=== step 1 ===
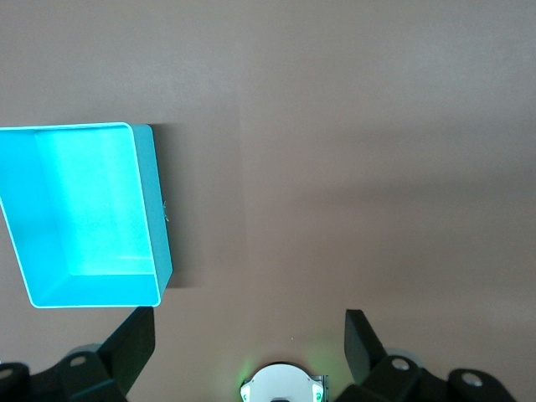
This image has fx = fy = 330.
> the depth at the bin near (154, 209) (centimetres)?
58.3 cm
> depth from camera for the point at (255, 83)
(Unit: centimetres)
55.5 cm
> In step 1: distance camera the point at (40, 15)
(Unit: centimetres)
53.3 cm
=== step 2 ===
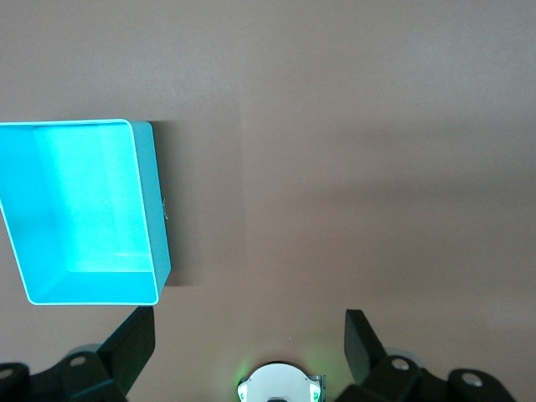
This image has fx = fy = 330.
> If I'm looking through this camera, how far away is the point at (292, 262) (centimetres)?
65.2 cm
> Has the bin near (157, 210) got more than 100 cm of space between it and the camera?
no
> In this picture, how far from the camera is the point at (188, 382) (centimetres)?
75.6 cm
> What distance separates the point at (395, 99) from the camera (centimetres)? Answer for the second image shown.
55.2 cm
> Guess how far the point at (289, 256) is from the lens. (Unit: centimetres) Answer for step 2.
64.8 cm
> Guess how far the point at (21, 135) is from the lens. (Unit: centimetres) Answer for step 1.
56.9 cm
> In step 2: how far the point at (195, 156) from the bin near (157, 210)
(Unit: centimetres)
12.2 cm
